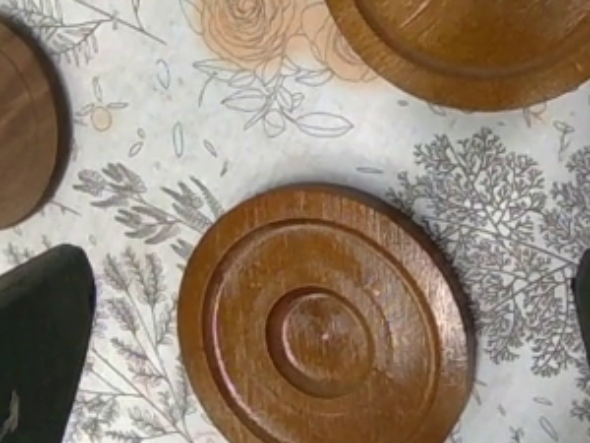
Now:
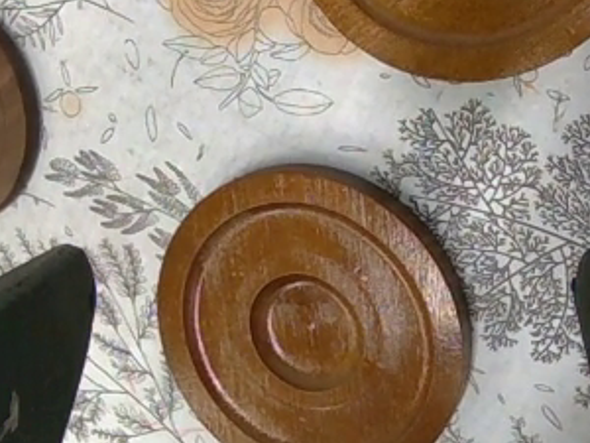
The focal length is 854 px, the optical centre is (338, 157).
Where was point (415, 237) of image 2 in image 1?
[427, 254]
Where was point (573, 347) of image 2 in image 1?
[571, 363]
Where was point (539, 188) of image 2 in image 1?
[544, 212]
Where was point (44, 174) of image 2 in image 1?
[72, 184]
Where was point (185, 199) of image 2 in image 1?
[208, 213]
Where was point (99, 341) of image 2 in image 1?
[117, 345]
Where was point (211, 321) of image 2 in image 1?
[228, 329]
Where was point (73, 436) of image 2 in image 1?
[87, 437]
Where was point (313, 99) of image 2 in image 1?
[334, 122]
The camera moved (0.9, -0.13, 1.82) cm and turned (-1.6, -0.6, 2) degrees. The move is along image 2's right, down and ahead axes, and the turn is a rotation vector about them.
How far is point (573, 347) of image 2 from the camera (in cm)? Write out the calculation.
Same point in image 1: (571, 363)
Lens distortion: small
Without the rotation = (571, 363) rotated by (1.6, 0.6, -2) degrees = (586, 330)
Shift in y = 330 - 347 = -17 px
Pixels from centre = 330 - 157 = 173 px
Depth = (focal length · move down - pixels from centre · move ahead) / shift = (854 · (-0.13) - 173 · 1.82) / (-17) = (-111.02 - 314.86) / (-17) = -425.88 / (-17) = 25.1 cm
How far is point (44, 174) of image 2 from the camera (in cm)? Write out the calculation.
Same point in image 1: (72, 184)
Lens distortion: small
Without the rotation = (72, 184) rotated by (1.6, 0.6, -2) degrees = (83, 169)
Shift in x = 83 - 44 = 39 px
Pixels from centre = 83 - 338 = -255 px
Depth = (focal length · move right - pixels from centre · move ahead) / shift = (854 · 0.9 - (-255) · 1.82) / 39 = (768.6 - (-464.1)) / 39 = 1232.7 / 39 = 31.6 cm
